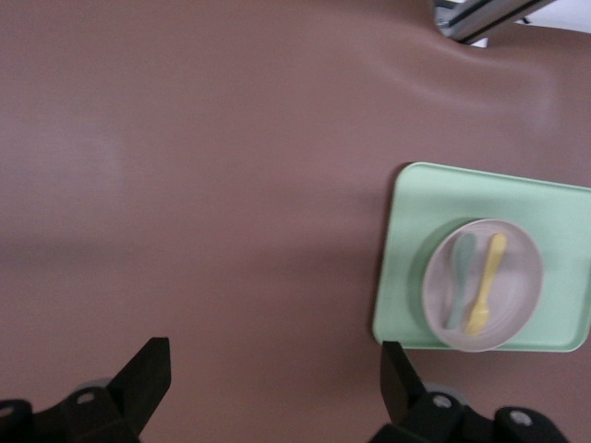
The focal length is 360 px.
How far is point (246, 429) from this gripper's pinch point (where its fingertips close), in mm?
398

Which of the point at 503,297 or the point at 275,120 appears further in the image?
the point at 503,297

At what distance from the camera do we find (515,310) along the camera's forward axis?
537mm

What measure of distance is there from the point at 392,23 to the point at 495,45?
0.512 feet

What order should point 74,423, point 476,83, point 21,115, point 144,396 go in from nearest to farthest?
point 74,423 → point 144,396 → point 21,115 → point 476,83

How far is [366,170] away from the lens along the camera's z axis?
0.48 metres

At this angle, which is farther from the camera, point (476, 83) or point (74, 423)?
point (476, 83)

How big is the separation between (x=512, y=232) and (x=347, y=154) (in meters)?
0.27

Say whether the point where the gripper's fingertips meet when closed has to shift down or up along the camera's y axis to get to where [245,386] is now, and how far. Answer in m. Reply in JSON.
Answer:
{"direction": "down", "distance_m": 0.155}

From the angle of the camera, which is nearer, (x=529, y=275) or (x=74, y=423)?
(x=74, y=423)

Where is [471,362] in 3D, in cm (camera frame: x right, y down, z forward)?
(27.0, 21.3, 55.4)

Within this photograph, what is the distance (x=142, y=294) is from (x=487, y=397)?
54.6 centimetres

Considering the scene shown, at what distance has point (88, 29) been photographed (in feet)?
1.28

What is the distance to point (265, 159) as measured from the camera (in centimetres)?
45.0

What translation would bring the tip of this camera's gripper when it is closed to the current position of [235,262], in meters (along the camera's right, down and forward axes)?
(-0.071, -0.015, 0.294)

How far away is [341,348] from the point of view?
0.51 meters

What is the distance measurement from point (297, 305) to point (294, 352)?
0.220 feet

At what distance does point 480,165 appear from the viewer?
0.51 m

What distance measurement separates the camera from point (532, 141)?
0.53 m

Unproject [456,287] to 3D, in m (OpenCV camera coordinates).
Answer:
(0.229, 0.090, 0.515)

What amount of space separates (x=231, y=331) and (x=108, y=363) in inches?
6.06

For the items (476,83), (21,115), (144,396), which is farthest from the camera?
(476,83)

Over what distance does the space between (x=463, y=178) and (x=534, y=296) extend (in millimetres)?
213

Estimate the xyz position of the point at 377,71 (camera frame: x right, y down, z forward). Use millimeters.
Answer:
(103, -201, 465)

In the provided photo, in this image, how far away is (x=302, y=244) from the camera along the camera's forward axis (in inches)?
18.65

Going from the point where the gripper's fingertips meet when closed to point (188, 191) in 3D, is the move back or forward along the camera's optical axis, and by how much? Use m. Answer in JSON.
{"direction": "forward", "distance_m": 0.271}

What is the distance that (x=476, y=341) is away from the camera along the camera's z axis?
526mm
